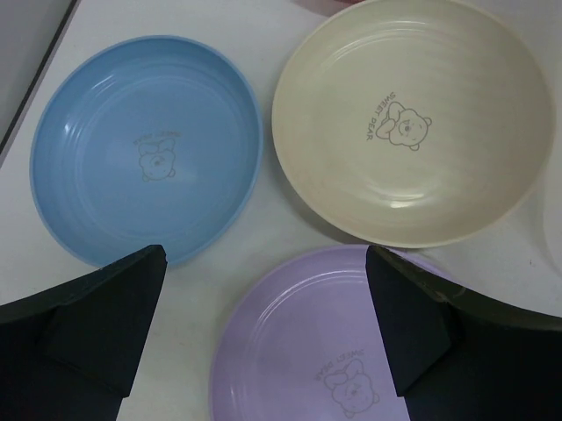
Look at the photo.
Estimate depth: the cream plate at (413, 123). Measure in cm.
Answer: About 27.2cm from the camera.
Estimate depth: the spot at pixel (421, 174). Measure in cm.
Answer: About 26.5cm from the camera.
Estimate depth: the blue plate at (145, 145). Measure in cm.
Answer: About 30.3cm from the camera.
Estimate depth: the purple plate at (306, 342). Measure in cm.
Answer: About 25.7cm from the camera.
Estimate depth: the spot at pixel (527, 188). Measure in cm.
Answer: About 23.3cm from the camera.
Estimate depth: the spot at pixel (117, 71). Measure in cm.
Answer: About 31.5cm from the camera.
